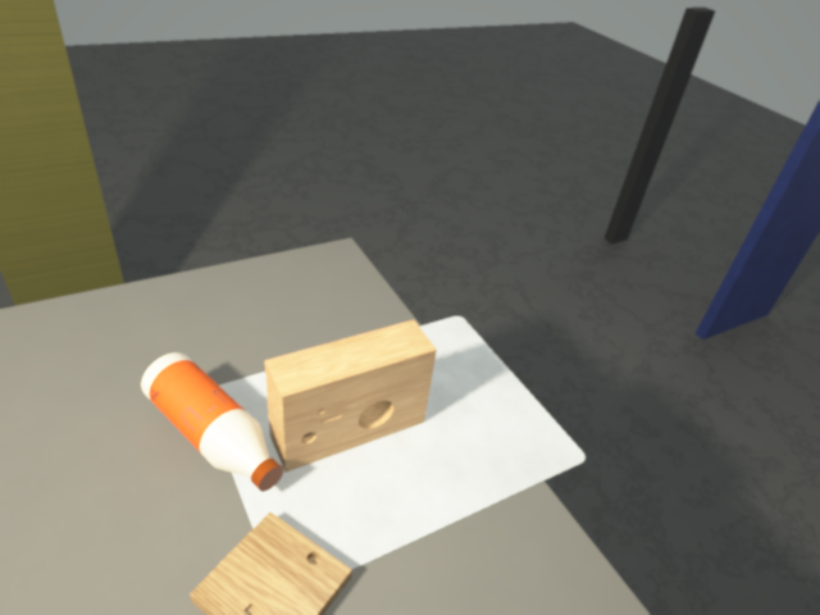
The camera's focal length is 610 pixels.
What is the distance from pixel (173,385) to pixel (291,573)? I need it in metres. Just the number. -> 0.23
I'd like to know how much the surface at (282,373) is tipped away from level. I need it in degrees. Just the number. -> 0
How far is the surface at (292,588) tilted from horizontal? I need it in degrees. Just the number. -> 0
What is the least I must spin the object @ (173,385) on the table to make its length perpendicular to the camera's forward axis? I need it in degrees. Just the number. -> 43
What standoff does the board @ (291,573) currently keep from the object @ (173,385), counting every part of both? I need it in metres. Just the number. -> 0.02
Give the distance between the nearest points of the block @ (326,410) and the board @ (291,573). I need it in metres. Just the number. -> 0.06
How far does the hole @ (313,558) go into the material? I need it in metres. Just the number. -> 0.01
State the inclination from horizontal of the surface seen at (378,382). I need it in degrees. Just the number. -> 90
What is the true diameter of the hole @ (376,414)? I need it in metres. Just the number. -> 0.04
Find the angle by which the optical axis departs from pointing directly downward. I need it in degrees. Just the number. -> 51
